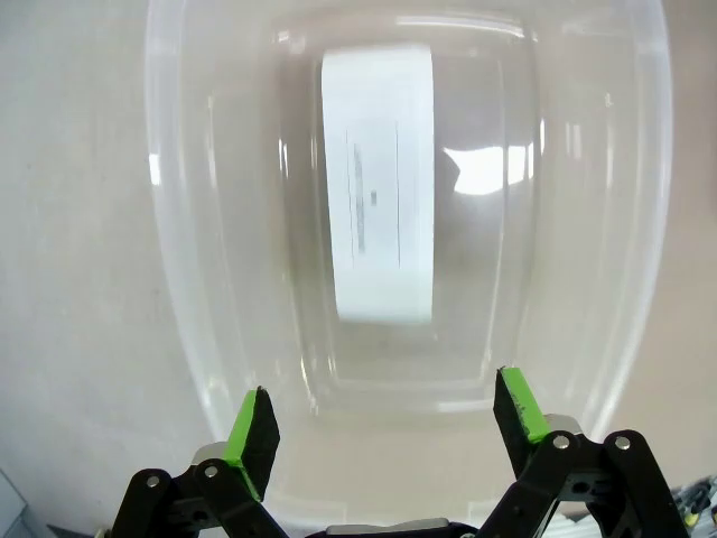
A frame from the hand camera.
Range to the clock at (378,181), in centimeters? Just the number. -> 17.5
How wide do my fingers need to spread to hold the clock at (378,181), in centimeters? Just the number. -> 4.7
